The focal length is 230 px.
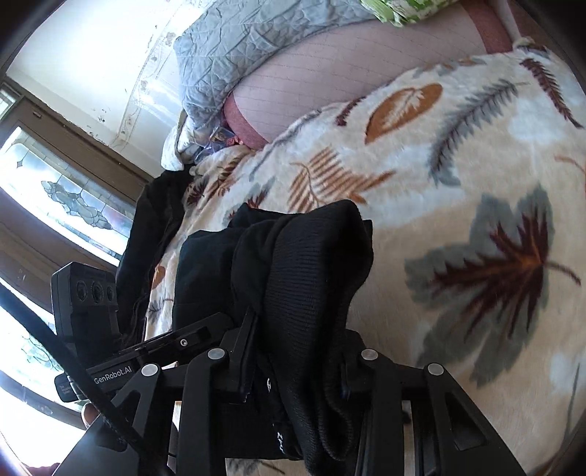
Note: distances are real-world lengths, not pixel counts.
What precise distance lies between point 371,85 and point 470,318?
46.5cm

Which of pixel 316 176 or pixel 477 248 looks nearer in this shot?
pixel 477 248

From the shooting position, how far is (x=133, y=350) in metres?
0.100

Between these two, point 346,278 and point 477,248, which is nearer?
point 346,278

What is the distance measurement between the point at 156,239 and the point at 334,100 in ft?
2.121

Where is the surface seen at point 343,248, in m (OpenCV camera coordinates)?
(0.022, -0.002, 0.092)

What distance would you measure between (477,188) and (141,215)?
790mm

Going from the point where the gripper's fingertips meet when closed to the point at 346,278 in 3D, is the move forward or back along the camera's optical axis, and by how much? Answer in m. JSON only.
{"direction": "back", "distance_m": 0.038}

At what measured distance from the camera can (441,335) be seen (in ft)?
0.412

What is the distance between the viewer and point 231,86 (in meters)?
0.469

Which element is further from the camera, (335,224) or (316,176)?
(316,176)

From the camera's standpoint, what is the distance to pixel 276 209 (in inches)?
13.36

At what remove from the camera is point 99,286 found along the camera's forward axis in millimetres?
156

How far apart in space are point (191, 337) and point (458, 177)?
26.2 cm

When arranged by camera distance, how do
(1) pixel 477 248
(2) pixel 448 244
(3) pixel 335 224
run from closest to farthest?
(3) pixel 335 224
(1) pixel 477 248
(2) pixel 448 244

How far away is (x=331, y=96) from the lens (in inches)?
15.93

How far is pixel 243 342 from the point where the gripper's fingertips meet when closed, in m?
0.047

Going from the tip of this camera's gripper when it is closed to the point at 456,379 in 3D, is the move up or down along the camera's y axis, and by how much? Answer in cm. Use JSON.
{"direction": "down", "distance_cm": 4.9}

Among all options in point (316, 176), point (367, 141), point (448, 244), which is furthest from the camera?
point (316, 176)

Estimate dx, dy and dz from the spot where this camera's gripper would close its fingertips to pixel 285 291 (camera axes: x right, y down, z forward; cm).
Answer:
(-0.3, -2.0, -3.5)

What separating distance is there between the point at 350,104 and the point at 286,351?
45.1 cm

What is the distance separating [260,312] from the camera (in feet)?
0.334

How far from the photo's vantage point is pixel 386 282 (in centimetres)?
17.6

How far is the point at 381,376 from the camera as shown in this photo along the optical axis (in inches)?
2.53

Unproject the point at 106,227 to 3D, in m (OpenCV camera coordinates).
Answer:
(-1.019, -0.137, 0.944)

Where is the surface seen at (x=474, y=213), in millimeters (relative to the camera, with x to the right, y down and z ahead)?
(154, -32, 140)

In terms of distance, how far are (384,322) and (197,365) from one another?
0.143 metres
